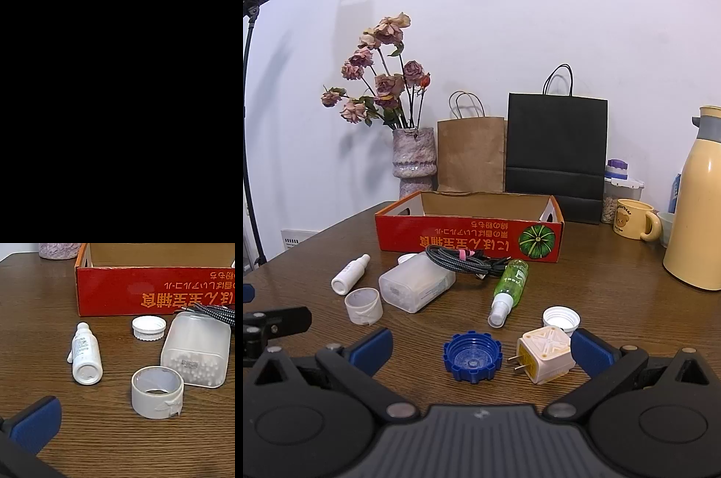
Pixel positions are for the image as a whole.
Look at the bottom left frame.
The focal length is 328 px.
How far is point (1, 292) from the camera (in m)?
0.515
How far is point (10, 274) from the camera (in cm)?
60.6
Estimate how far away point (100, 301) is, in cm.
43.3
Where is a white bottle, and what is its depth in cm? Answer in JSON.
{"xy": [86, 354], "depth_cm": 30.1}
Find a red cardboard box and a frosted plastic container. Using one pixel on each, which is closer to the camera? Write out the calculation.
Red cardboard box: at (186, 293), depth ≈ 44.8 cm
Frosted plastic container: at (198, 350), depth ≈ 30.0 cm
Comparison: 30.0 < 44.8
Closer: frosted plastic container
